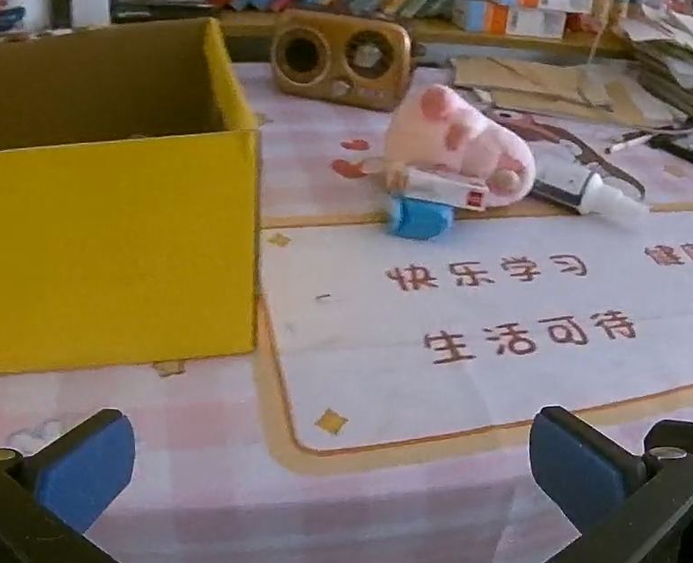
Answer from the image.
Which is nearest the camera out of the surface at (226, 224) and the surface at (603, 116)?
surface at (226, 224)
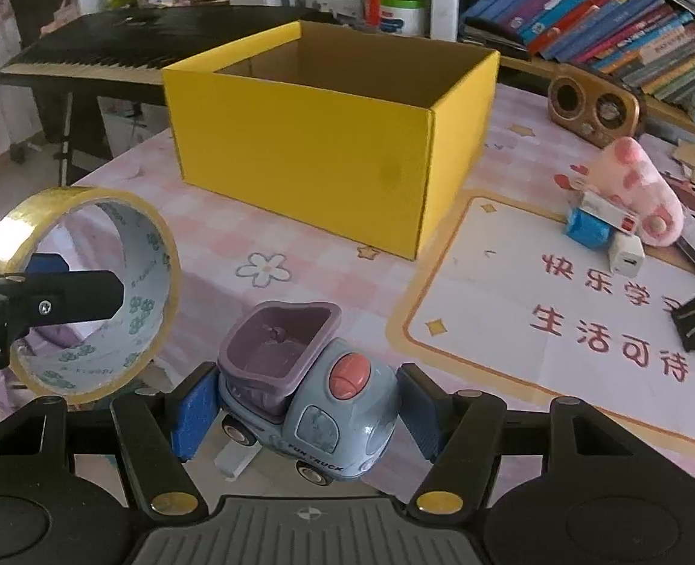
Which is nearest the camera out of the surface at (243, 169) and the surface at (547, 431)?
surface at (547, 431)
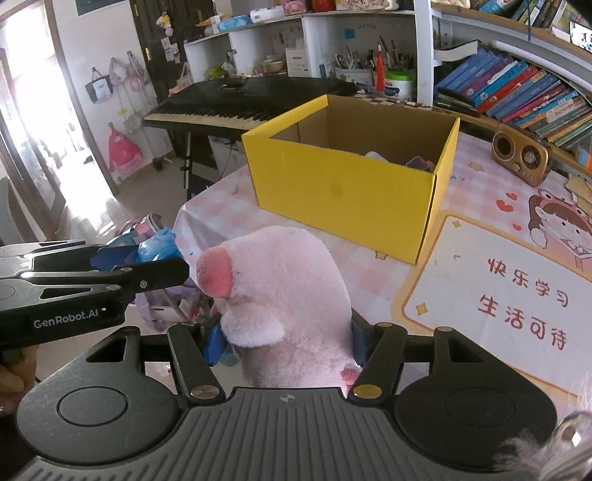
Which is nearest the camera out of the surface at (155, 223) and the surface at (199, 226)?
surface at (199, 226)
